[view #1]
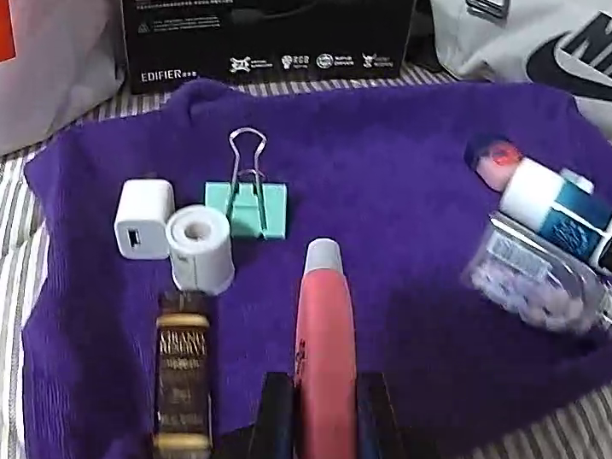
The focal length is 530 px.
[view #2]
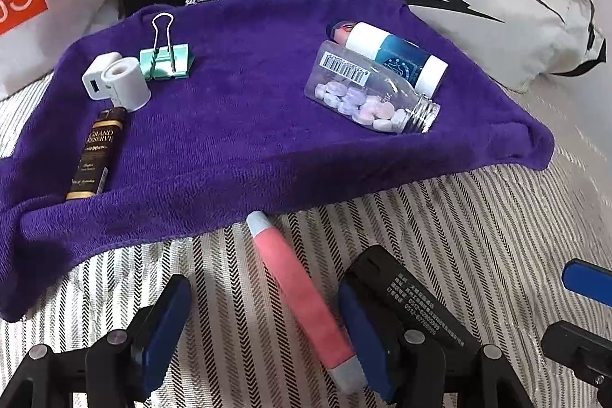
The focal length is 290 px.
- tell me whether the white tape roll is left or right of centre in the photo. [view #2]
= left
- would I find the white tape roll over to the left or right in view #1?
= left
